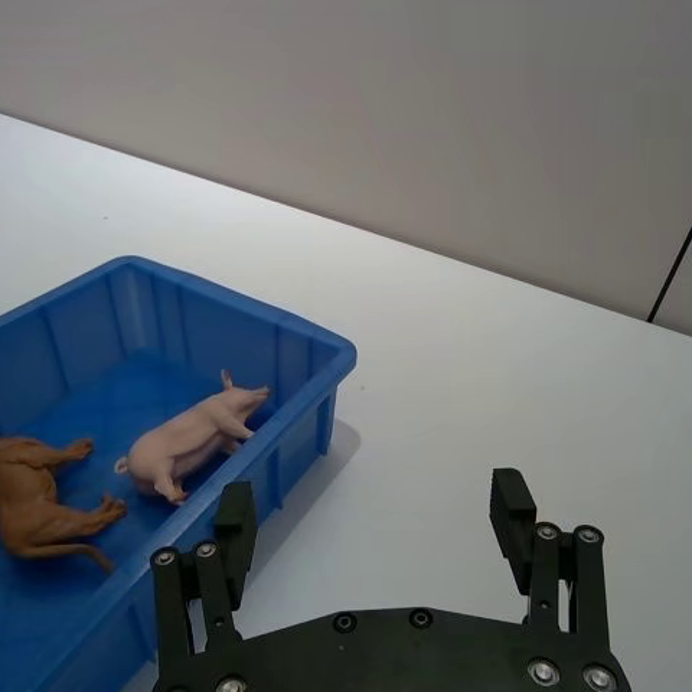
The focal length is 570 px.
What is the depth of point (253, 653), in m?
0.10
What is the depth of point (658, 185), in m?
0.45
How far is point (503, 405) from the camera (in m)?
0.39
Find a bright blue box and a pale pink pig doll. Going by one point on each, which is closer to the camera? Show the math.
Bright blue box: at (126, 345), depth ≈ 38.7 cm
Pale pink pig doll: at (172, 450), depth ≈ 29.7 cm
Depths: 29.7 < 38.7
Answer: pale pink pig doll
